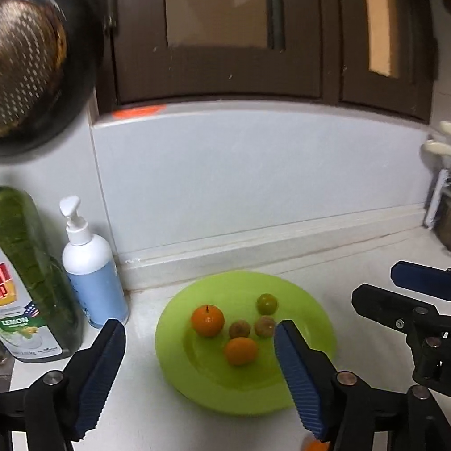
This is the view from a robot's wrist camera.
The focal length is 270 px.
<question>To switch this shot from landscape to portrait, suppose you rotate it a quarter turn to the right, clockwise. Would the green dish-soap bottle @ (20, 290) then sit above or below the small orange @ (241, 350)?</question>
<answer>above</answer>
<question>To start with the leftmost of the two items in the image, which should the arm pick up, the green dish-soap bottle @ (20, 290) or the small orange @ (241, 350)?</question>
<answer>the green dish-soap bottle</answer>
